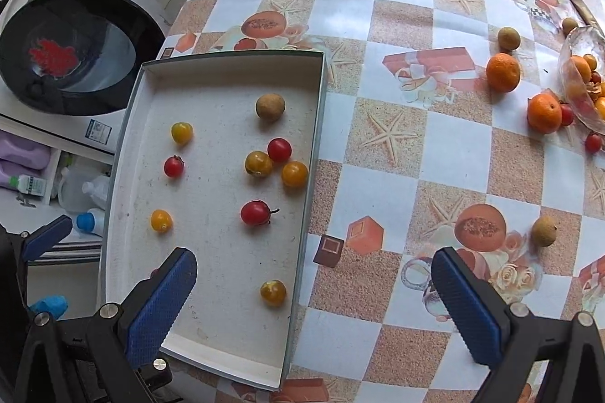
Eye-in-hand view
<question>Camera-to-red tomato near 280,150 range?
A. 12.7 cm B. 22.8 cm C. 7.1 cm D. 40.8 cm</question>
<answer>B.</answer>
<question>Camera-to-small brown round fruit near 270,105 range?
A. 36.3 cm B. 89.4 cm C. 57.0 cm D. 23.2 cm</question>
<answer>D.</answer>
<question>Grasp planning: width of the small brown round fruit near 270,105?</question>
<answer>2.5 cm</answer>
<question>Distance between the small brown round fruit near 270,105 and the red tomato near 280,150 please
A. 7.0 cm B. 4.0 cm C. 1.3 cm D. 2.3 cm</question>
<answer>B.</answer>
